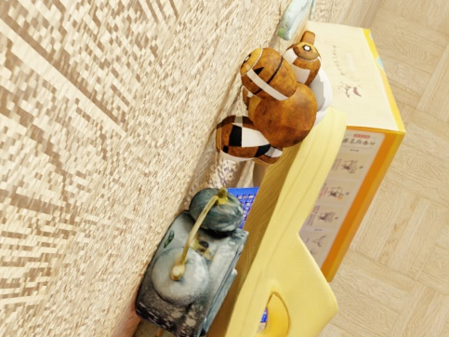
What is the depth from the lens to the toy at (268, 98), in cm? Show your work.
Edges: (308, 30), (256, 161)
Physical size across the line of sight ~ 9.5 cm
Size in the image = sqrt((308 - 256)**2 + (161 - 30)**2) = 141 px
Focal length ~ 850 px
Depth = focal length * physical size / size in the image = 850 * 9.5 / 141 = 57.3 cm
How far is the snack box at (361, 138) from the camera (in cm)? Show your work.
Edges: (337, 25), (330, 281)
Physical size across the line of sight ~ 23.8 cm
Size in the image = sqrt((337 - 330)**2 + (281 - 25)**2) = 256 px
Depth = focal length * physical size / size in the image = 850 * 23.8 / 256 = 79.0 cm
